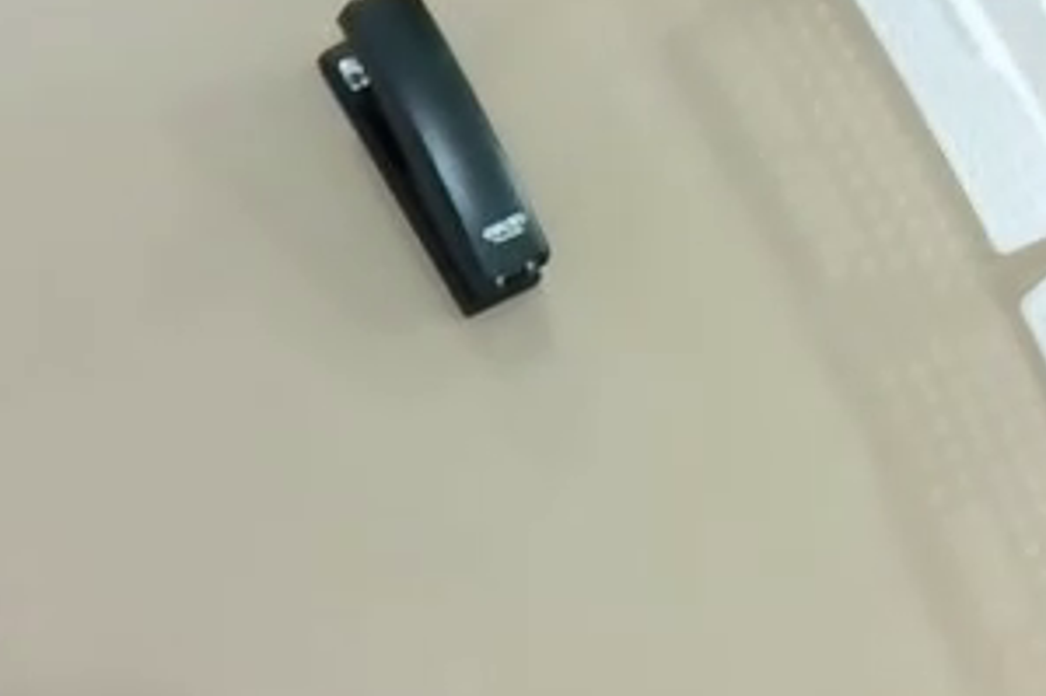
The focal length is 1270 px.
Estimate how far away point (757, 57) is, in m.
0.507
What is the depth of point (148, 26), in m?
0.479
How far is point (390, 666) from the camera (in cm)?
42.8
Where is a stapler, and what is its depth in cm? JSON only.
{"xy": [442, 148], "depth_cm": 42.6}
